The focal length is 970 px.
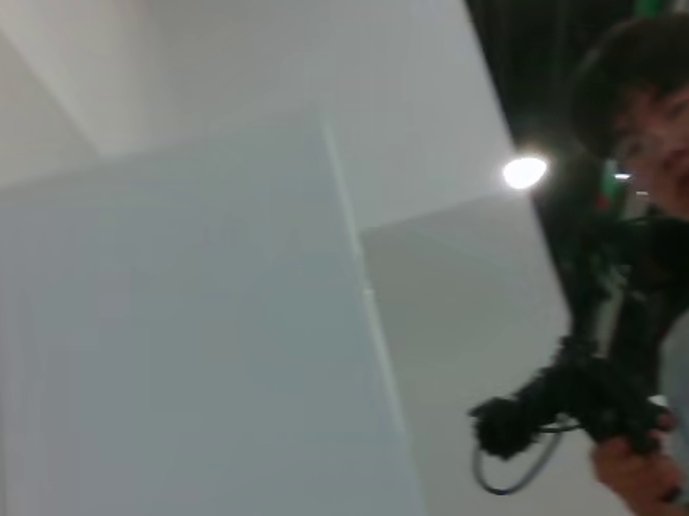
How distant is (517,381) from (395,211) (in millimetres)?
490

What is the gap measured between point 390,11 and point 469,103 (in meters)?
0.363

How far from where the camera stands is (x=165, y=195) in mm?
1076

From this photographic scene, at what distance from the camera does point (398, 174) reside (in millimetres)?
2315

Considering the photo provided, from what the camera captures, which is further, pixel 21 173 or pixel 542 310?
pixel 542 310

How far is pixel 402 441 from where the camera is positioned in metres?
0.939

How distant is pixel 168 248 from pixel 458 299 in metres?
1.196

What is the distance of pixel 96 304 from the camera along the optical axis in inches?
40.18

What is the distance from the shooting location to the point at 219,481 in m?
0.925

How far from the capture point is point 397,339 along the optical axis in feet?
6.985

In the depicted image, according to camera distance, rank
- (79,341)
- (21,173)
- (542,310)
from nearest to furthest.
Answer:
1. (79,341)
2. (21,173)
3. (542,310)

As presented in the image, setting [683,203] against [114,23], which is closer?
[683,203]

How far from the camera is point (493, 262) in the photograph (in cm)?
218.1

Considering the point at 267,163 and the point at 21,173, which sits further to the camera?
the point at 21,173

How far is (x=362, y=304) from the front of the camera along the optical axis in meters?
0.999

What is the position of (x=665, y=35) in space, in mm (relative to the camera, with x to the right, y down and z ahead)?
(334, -231, 1058)

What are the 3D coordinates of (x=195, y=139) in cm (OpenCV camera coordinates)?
(-16.9, -13.5, 110.9)

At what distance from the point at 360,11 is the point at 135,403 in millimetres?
1806

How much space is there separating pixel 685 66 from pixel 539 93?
4538mm

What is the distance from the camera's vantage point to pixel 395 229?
2.256 m

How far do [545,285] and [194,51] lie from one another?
1118 mm

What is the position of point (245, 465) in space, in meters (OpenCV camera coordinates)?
(-0.096, 0.202, 0.931)

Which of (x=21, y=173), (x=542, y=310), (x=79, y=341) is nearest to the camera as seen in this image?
(x=79, y=341)
